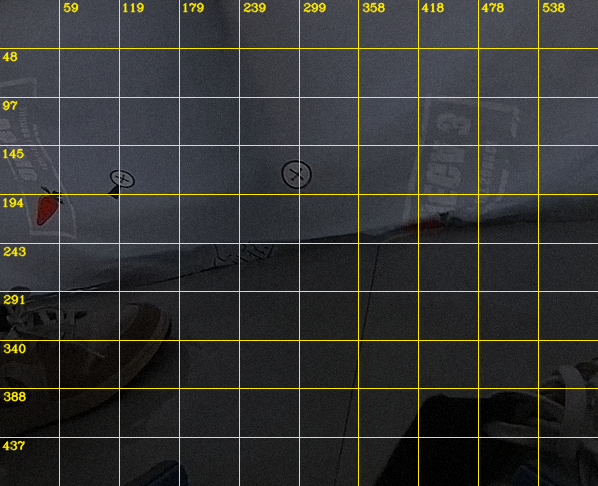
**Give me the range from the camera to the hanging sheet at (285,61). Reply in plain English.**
From where the picture was taken, the hanging sheet at (285,61) is about 44.0 cm away.

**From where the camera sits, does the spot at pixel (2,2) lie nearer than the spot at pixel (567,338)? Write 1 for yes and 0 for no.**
0

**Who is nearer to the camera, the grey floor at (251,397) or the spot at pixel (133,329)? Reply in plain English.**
Comparing the grey floor at (251,397) and the spot at pixel (133,329), the smaller distance from the camera belongs to the grey floor at (251,397).

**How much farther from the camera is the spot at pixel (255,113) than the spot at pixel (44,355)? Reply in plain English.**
The distance from the camera to the spot at pixel (255,113) exceeds that to the spot at pixel (44,355) by 17.7 cm.

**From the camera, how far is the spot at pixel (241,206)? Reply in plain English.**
The distance from the camera to the spot at pixel (241,206) is 49.7 cm.

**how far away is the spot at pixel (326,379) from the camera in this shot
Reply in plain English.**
The depth of the spot at pixel (326,379) is 26.3 cm.

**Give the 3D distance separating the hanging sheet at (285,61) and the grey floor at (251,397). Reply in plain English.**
Between the hanging sheet at (285,61) and the grey floor at (251,397), the distance is 30.7 cm.

